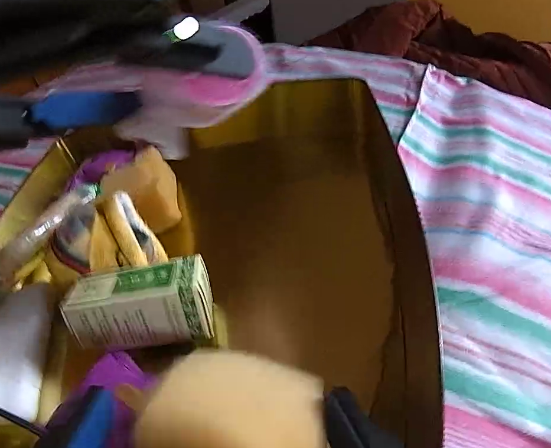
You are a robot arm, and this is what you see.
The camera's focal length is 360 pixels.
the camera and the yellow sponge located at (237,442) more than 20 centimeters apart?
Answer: no
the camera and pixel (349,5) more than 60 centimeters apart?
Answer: yes
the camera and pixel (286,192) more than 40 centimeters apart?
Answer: no
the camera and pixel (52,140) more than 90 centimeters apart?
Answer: no
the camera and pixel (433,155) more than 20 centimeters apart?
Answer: yes
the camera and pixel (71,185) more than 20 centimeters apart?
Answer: yes
